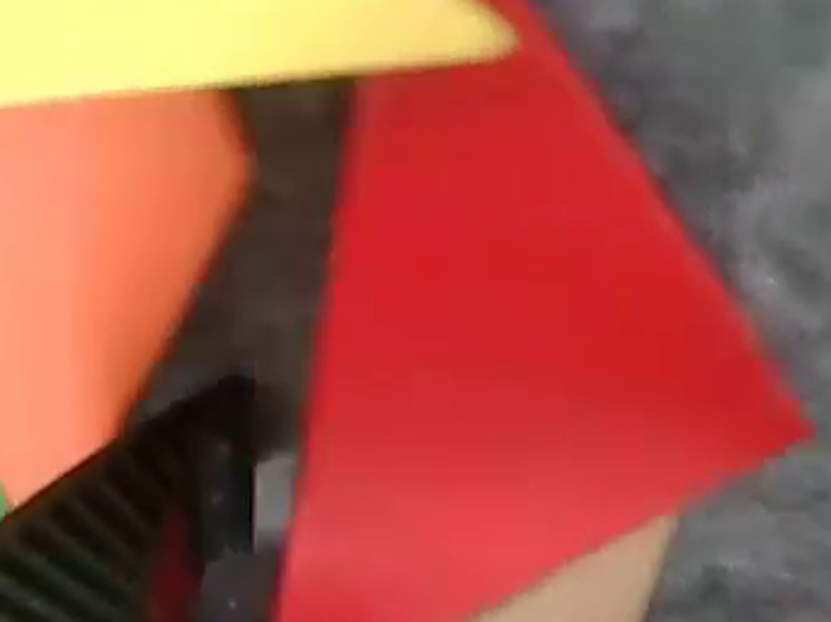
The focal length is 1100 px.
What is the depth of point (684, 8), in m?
0.096
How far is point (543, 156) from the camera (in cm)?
9.5
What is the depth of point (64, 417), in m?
0.105
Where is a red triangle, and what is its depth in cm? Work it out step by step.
Location: (541, 378)
Endpoints: (334, 256), (737, 313)
Apparent size = sqrt((737 - 334)^2 + (313 - 256)^2) = 407 px
Actual size: about 3.7 cm
Depth = focal length * actual size / apparent size = 1100 * 3.7 / 407 = 10.0 cm
